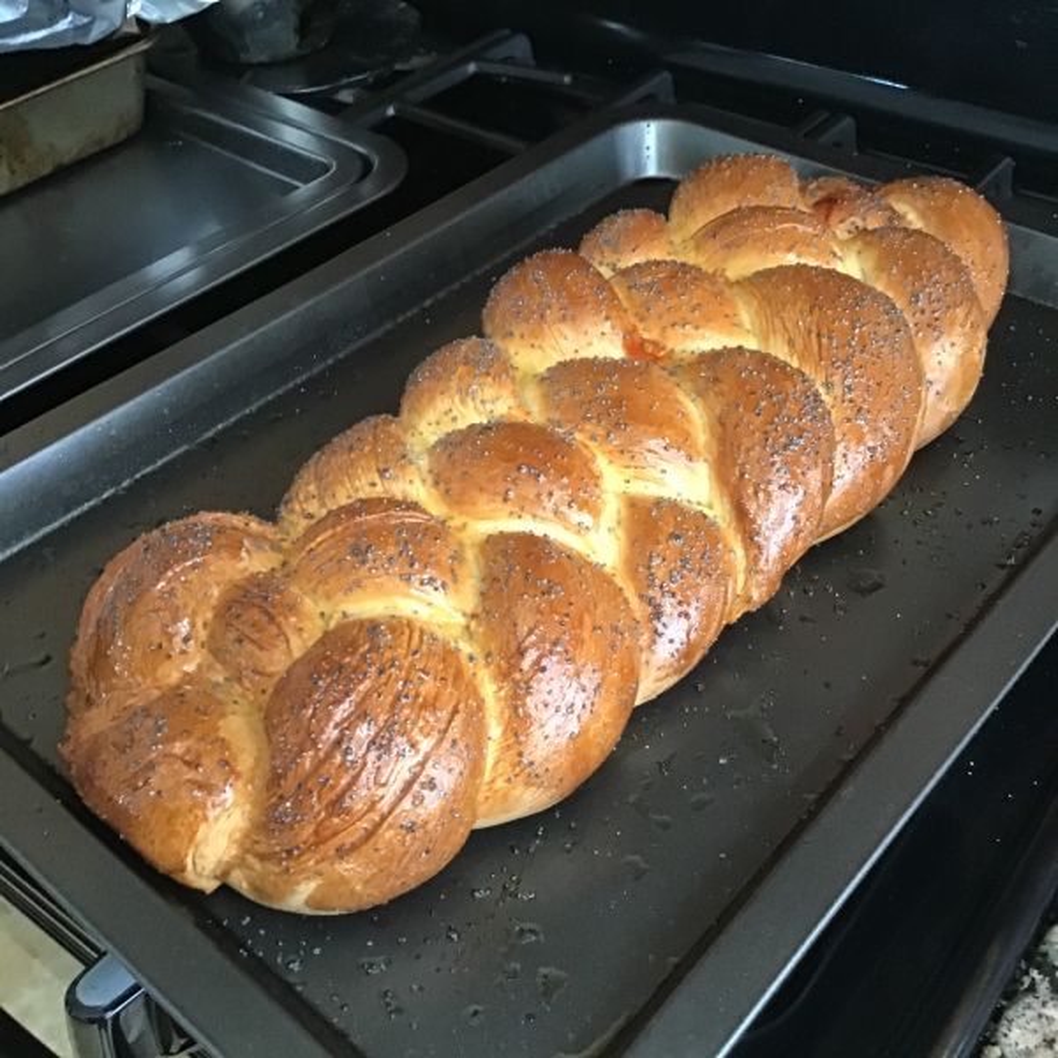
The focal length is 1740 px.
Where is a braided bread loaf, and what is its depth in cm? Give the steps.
Position in the image: (529, 536)
Edge pixels: (113, 826), (981, 205)
Size in pixels = √((981 − 113)² + (826 − 205)²) = 1067 px
Actual size ≈ 33.0 cm
Depth = focal length × actual size ÷ size in pixels = 1740 × 33.0 ÷ 1067 = 53.8 cm
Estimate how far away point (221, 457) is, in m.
0.648
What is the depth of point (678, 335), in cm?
59.7
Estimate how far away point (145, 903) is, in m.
0.481
